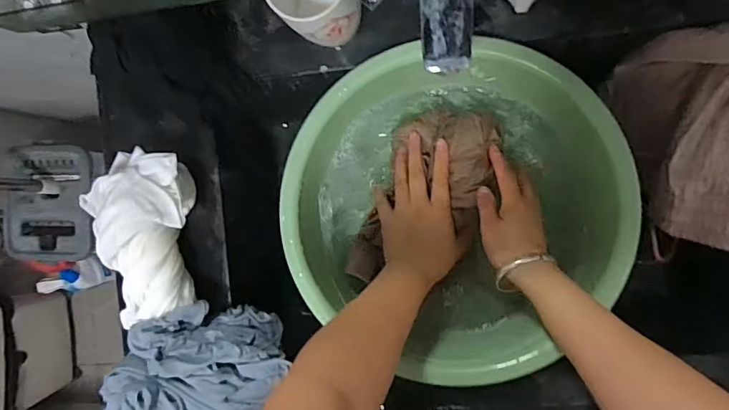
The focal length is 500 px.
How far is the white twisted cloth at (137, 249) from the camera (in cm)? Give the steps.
Endpoints: (137, 146), (137, 323)
Actual size ~ 18.4 cm
Apparent size = 323 - 146 = 177 px
Depth = focal length * actual size / apparent size = 500 * 18.4 / 177 = 52.0 cm
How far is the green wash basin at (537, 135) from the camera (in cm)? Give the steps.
Endpoints: (278, 209), (641, 209)
Actual size ~ 39.4 cm
Apparent size = 641 - 278 = 363 px
Depth = focal length * actual size / apparent size = 500 * 39.4 / 363 = 54.3 cm
